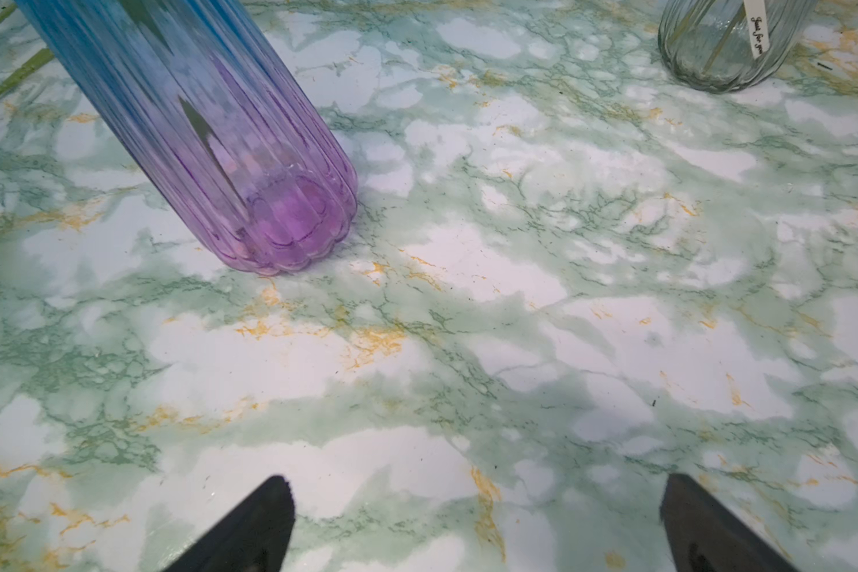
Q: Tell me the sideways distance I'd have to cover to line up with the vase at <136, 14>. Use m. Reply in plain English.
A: Looks like 0.128 meters left.
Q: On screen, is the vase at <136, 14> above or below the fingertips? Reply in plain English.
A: In the 2D image, the vase at <136, 14> is above the fingertips.
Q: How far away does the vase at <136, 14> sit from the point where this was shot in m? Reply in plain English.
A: I'd estimate 0.147 meters.
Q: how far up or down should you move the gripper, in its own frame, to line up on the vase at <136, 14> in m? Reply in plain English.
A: 0.106 meters up.
